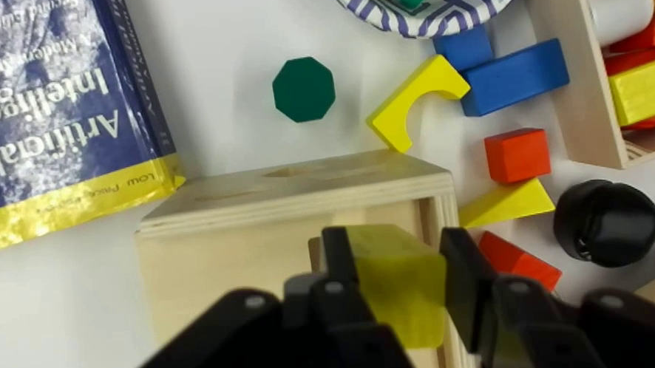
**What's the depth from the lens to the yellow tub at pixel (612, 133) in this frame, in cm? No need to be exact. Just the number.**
No yellow tub in this image

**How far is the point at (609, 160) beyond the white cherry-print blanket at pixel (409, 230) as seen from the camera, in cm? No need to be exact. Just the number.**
Not in view

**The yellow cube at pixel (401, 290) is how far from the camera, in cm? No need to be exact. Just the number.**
16

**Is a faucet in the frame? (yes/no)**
No

